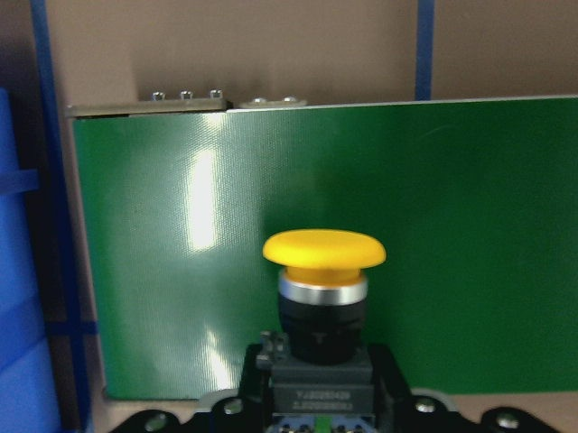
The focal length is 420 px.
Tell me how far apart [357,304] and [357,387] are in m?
0.026

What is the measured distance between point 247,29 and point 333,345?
8.10 inches

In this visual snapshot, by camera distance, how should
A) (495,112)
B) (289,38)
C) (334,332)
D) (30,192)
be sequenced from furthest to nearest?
(30,192) > (289,38) > (495,112) > (334,332)

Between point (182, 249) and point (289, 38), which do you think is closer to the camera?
point (182, 249)

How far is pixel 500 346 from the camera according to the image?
219mm

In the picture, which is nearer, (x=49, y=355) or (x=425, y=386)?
(x=425, y=386)

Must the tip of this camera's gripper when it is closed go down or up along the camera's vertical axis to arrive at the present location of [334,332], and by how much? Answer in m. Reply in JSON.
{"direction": "up", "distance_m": 0.021}

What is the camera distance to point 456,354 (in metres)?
0.220

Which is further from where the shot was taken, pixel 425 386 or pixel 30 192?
pixel 30 192

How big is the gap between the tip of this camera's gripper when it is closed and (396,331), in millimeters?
73

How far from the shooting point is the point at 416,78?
0.856ft

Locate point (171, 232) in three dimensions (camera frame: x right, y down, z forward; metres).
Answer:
(-0.061, 0.007, 0.214)

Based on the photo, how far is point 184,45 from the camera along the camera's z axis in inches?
10.32

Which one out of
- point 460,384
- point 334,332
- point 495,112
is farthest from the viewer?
point 460,384

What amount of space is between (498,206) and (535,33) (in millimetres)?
125

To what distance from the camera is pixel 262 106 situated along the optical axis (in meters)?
0.203

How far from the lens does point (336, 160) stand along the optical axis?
0.677ft

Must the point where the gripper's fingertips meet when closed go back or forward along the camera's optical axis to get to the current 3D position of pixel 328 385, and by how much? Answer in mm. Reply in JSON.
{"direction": "back", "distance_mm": 31}

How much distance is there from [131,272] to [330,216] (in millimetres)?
107

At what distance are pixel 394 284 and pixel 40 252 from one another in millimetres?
239

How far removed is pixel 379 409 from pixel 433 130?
0.455ft

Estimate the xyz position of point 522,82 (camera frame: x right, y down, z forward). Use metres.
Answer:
(0.144, -0.085, 0.260)

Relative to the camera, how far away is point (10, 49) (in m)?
0.265

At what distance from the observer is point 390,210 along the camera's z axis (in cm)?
21.0

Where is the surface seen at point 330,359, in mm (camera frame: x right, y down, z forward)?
(12, 45, 134)

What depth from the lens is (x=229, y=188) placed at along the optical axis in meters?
0.209

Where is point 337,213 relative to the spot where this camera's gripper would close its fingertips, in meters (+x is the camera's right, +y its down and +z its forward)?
(0.011, -0.060, 0.050)
